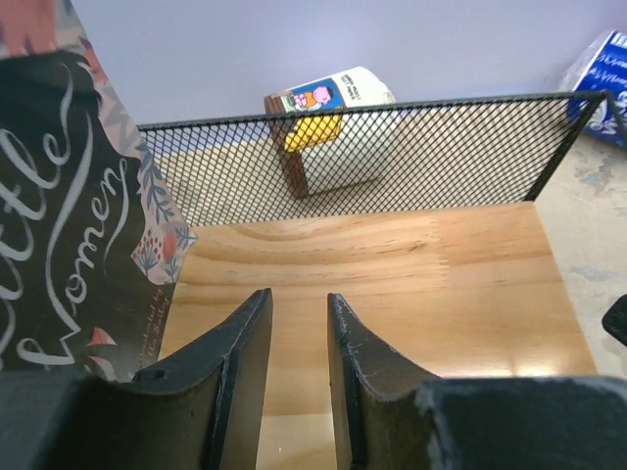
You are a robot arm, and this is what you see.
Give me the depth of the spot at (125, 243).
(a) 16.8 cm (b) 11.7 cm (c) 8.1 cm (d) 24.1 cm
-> a
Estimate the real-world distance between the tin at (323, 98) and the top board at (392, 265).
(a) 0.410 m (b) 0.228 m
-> b
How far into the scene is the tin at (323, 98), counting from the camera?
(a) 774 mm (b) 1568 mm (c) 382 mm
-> c
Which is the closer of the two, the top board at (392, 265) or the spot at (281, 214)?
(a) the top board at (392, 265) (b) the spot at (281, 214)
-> a
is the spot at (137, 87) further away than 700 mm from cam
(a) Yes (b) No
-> b
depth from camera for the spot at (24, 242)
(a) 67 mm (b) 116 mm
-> b
